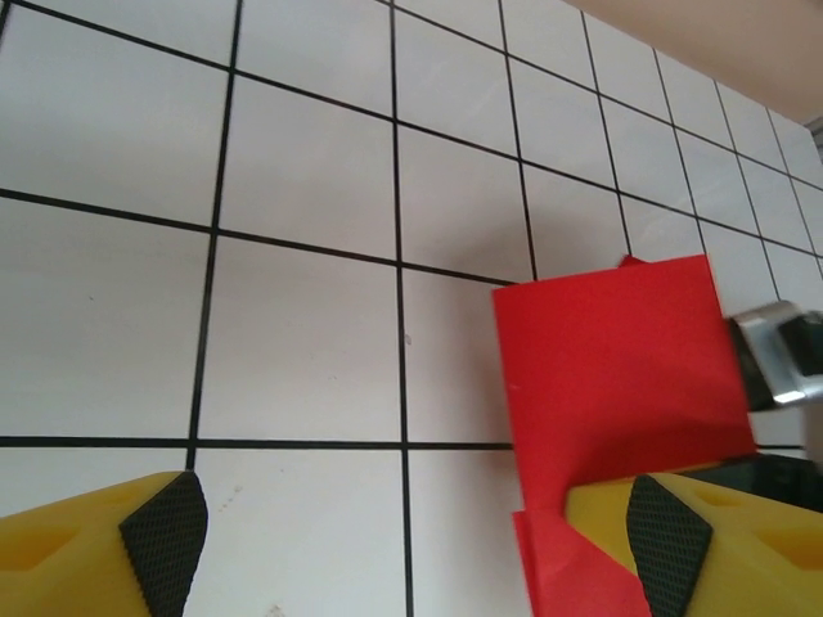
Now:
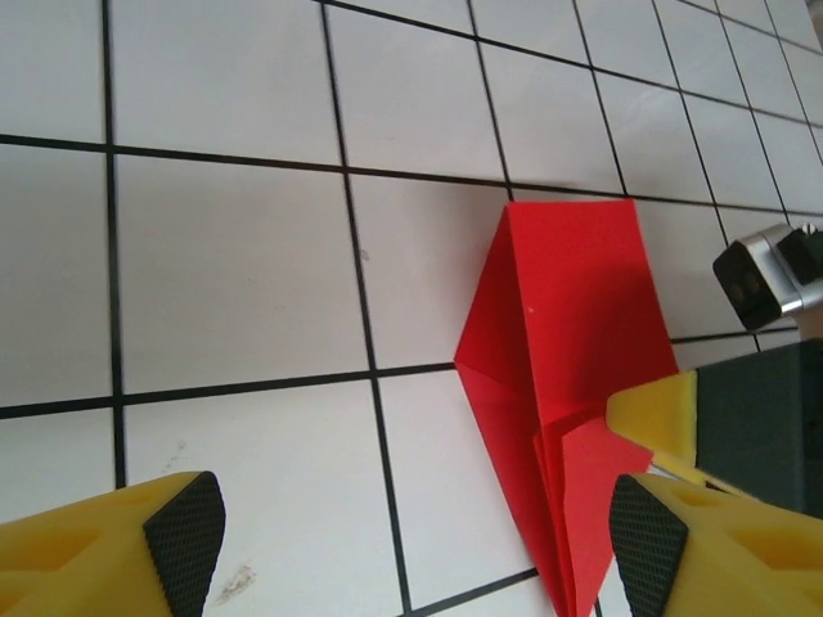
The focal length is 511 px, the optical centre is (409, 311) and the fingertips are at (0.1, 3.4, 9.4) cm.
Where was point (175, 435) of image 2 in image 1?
[234, 479]
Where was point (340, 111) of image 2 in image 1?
[399, 214]
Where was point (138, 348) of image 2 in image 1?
[216, 400]
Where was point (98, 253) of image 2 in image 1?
[194, 316]
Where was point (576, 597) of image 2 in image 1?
out of view
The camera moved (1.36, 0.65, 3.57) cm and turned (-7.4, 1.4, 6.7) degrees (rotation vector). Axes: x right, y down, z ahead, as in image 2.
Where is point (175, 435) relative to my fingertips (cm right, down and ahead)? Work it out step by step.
In image 1: (234, 479)
Lens distortion: small
Without the rotation = (234, 479) rotated by (7.4, -1.4, -6.7) degrees = (243, 429)
Disparity in x = 243 − 175 = 68 px
Pixels from centre = 243 − 409 = -166 px
Depth = (focal length × move right − pixels from centre × move ahead) ÷ disparity = (511 × 1.36 − (-166) × 3.57) ÷ 68 = (694.96 − (-592.62)) ÷ 68 = 1287.58 ÷ 68 = 18.9 cm
Right of the camera = (x − centre x) × depth ÷ focal length = (175 − 409) × 18.9 ÷ 511 = -8.7 cm
Down from the camera = (y − centre y) × depth ÷ focal length = (435 − 311) × 18.9 ÷ 511 = 4.6 cm
From the fingertips = (right, down, depth) − fingertips = (-8.7, 4.6, 18.9) − (0.1, 3.4, 9.4) = (-8.8, 1.2, 9.5) cm
Is that point where the fingertips would close? no
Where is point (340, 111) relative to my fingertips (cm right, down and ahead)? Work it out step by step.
In image 1: (399, 214)
Lens distortion: small
Without the rotation = (399, 214) rotated by (7.4, -1.4, -6.7) degrees = (370, 146)
Disparity in y = 146 − 111 = 35 px
Pixels from centre = 146 − 311 = -165 px
Depth = (focal length × move down − pixels from centre × move ahead) ÷ disparity = (511 × 0.65 − (-165) × 3.57) ÷ 35 = (332.15 − (-589.05)) ÷ 35 = 921.2 ÷ 35 = 26.3 cm
Right of the camera = (x − centre x) × depth ÷ focal length = (340 − 409) × 26.3 ÷ 511 = -3.6 cm
Down from the camera = (y − centre y) × depth ÷ focal length = (111 − 311) × 26.3 ÷ 511 = -10.3 cm
From the fingertips = (right, down, depth) − fingertips = (-3.6, -10.3, 26.3) − (0.1, 3.4, 9.4) = (-3.7, -13.7, 16.9) cm
Is that point where the fingertips would close? no
